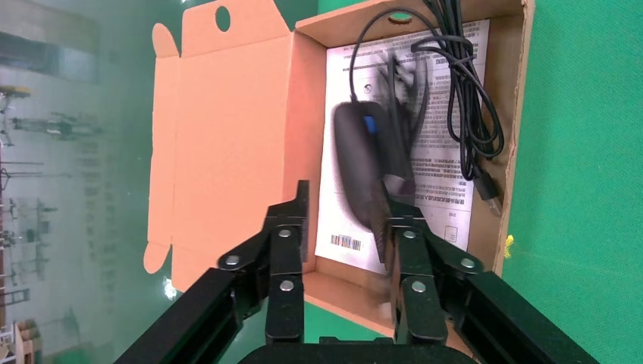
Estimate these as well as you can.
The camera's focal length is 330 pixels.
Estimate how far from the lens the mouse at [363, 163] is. approx. 241 mm
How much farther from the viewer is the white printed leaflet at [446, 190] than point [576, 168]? approx. 44 mm
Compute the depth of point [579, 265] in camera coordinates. approx. 202 mm
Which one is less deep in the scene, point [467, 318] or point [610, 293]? point [467, 318]
